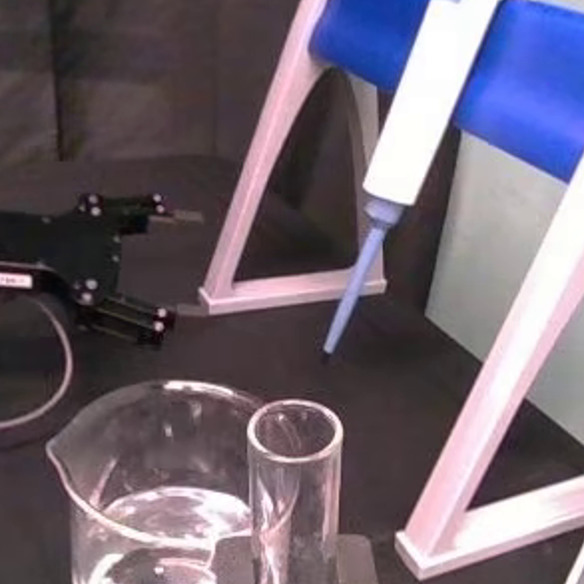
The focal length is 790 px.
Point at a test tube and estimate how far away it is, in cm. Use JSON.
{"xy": [295, 437], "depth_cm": 13.7}
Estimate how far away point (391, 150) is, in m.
0.407
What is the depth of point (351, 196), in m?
1.046
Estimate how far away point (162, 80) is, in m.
0.878
